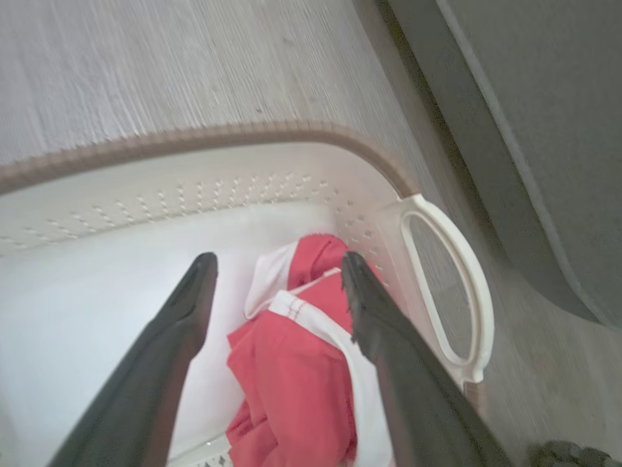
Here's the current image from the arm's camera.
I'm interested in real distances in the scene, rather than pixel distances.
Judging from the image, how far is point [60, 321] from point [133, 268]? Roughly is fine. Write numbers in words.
six centimetres
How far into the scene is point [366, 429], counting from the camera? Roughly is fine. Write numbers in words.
twenty centimetres
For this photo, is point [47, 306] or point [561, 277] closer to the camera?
point [47, 306]
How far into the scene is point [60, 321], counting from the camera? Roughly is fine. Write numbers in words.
twenty-one centimetres
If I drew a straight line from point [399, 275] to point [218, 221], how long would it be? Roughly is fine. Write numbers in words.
fifteen centimetres
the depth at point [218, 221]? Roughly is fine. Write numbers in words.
twenty-six centimetres
